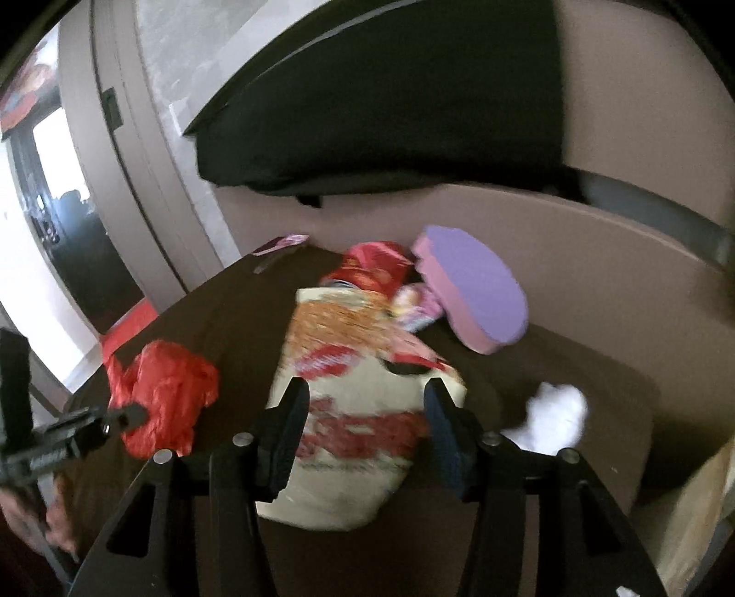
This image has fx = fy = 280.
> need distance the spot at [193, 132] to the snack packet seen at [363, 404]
Straight line: 74.7 centimetres.
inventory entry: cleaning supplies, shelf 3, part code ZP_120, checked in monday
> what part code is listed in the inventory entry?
the part code listed is ZP_120.
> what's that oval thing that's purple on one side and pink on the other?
it looks like a two-tone sponge.
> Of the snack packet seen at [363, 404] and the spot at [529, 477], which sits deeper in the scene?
The snack packet seen at [363, 404] is more distant.
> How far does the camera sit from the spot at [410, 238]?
It's roughly 27.8 centimetres from the lens.
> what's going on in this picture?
a black gripper is reaching over a dark tabletop scattered with wrappers, crumpled bits and a few other small items.
